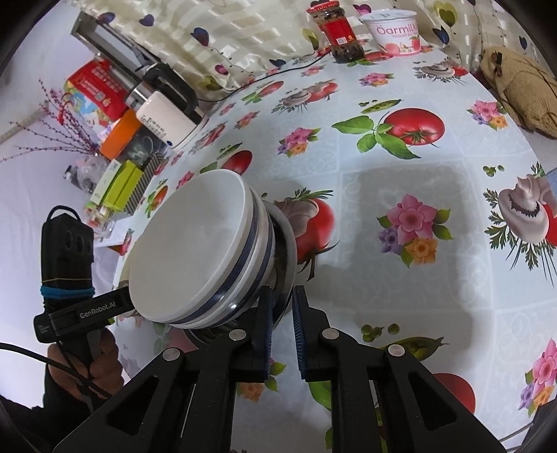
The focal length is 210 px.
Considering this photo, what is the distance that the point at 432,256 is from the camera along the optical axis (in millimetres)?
118

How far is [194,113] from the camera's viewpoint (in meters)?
0.480

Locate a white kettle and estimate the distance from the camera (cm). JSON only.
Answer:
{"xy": [167, 118], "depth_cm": 44.0}

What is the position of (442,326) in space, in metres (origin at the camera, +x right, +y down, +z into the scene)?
(0.102, 0.056, 0.096)

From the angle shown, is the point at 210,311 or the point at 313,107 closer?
the point at 210,311

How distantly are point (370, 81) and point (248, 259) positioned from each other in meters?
0.312

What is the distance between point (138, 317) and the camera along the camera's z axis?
285 millimetres

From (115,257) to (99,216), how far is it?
17.48 inches

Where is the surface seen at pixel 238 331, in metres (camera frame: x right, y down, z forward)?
(-0.016, 0.038, 0.079)

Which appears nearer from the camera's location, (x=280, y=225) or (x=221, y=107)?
(x=280, y=225)

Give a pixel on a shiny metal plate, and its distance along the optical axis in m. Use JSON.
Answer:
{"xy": [288, 244], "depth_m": 0.141}

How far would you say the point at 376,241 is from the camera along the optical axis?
0.146 metres

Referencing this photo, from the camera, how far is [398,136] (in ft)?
0.561

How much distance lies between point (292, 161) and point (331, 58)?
34.1cm

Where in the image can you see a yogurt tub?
(397, 31)

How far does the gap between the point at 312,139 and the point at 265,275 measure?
0.184m

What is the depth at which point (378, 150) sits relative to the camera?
177 mm

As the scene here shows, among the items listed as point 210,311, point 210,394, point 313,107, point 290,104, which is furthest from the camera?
point 290,104

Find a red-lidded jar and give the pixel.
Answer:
(343,35)

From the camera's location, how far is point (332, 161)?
20.2cm

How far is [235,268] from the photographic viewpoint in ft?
0.340
